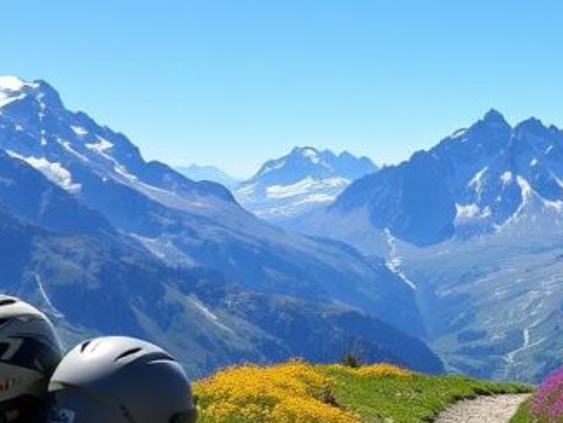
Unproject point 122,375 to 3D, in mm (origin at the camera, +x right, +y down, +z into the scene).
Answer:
(-1327, 1459, 8742)

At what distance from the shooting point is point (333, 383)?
4048 centimetres

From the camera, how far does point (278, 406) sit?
26.7 m

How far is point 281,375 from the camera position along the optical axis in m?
35.5

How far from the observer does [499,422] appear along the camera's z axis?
39.7 m

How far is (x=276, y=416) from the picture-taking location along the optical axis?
2531 centimetres

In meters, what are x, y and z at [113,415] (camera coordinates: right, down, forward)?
(-1.37, 1.78, 8.59)

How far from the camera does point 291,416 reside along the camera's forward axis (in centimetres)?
2549

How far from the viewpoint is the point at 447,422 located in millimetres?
39795

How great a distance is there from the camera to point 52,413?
8.71 m

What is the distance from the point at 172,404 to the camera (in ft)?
29.4
